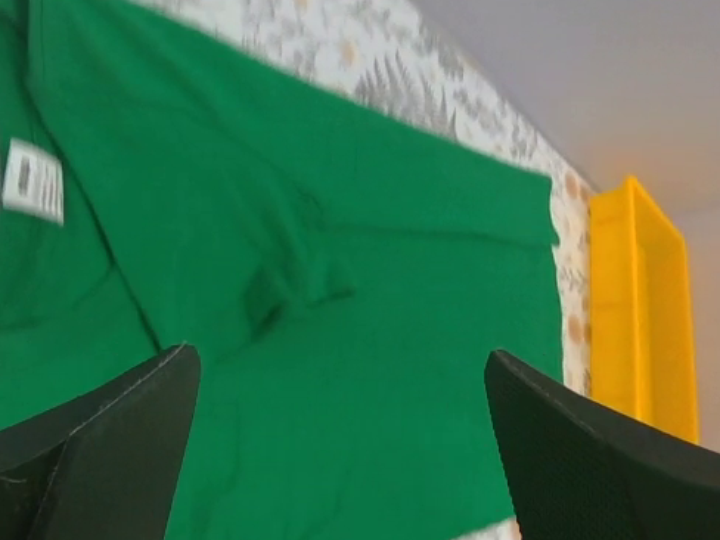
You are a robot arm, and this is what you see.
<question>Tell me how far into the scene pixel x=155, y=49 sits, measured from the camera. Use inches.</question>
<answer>About 13.3 inches</answer>
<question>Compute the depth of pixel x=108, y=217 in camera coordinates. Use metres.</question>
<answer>About 0.304 metres</answer>
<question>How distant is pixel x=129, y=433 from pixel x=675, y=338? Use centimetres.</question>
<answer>About 96.3 centimetres</answer>
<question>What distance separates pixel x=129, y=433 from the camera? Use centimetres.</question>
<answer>About 10.2 centimetres</answer>
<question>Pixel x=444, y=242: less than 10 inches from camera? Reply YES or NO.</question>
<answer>NO</answer>
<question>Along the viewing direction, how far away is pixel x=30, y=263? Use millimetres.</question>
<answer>About 274 millimetres</answer>
